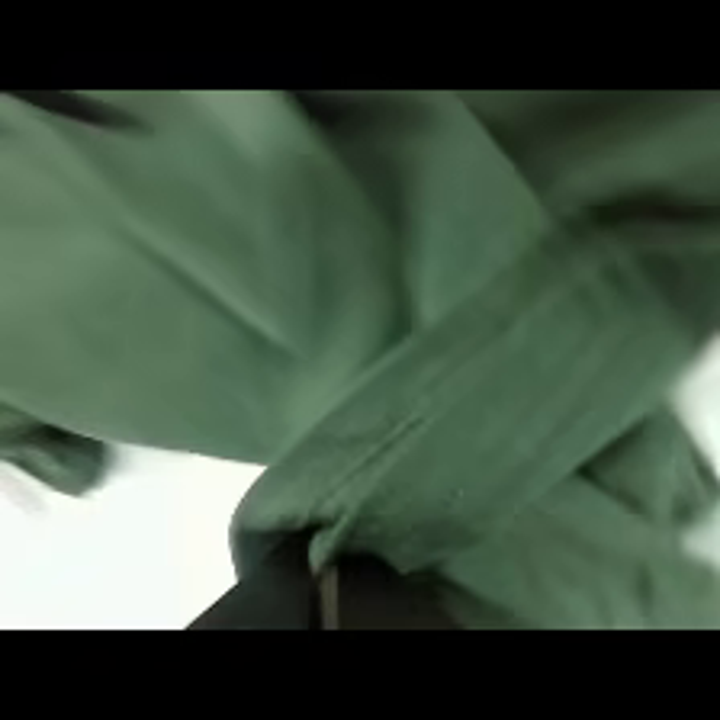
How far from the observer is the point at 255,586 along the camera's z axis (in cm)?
15.0

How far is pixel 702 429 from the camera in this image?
20.7 cm

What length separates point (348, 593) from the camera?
0.494 feet

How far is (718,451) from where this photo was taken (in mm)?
206

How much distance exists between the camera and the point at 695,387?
20.5 cm
